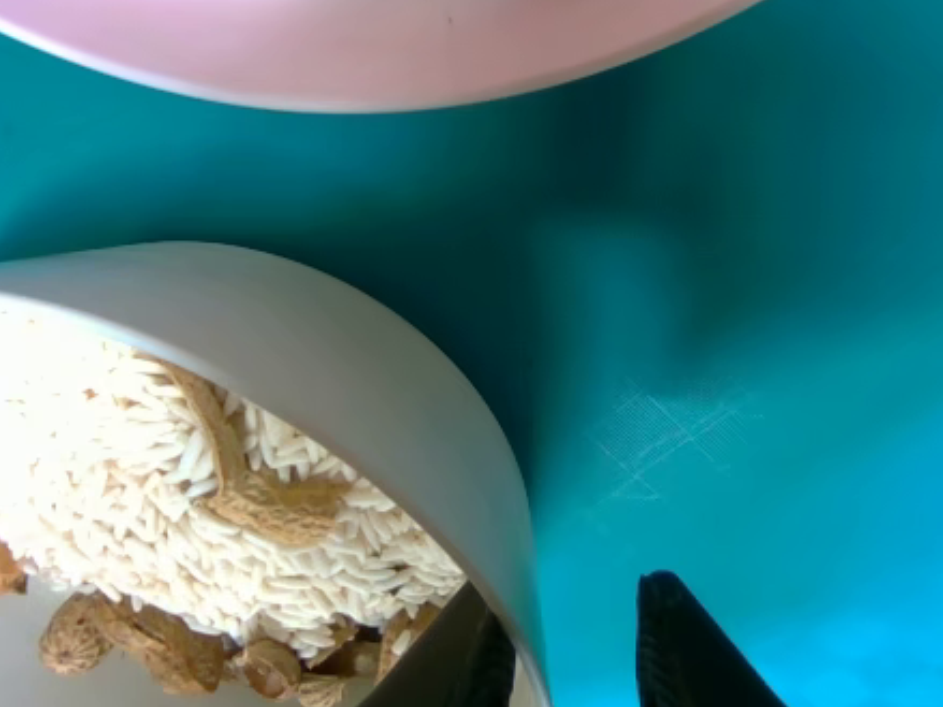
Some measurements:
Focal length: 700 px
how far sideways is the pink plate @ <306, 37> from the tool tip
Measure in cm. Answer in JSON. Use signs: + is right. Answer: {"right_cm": -3.2}
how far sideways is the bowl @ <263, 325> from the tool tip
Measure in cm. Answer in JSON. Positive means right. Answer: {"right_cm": -3.6}
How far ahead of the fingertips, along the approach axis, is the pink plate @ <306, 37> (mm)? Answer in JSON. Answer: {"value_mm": 22}
